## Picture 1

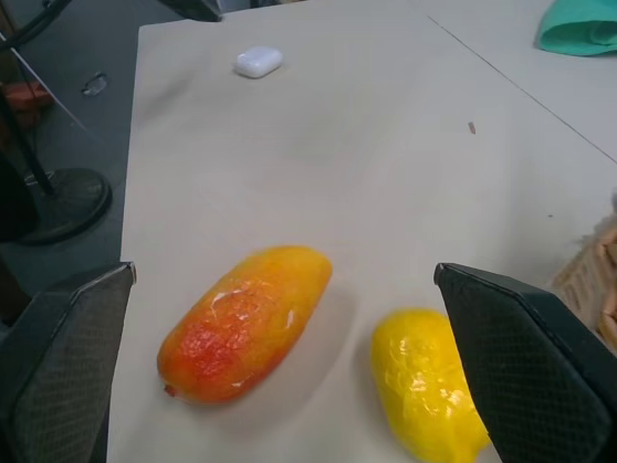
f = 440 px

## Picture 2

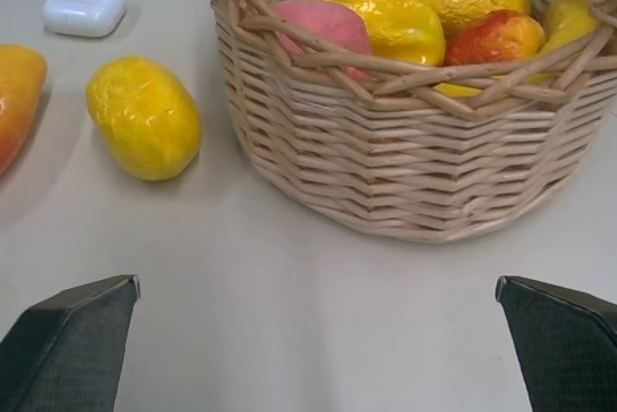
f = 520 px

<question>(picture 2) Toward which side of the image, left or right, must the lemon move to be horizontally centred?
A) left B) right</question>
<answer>B</answer>
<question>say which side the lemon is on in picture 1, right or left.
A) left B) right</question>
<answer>B</answer>
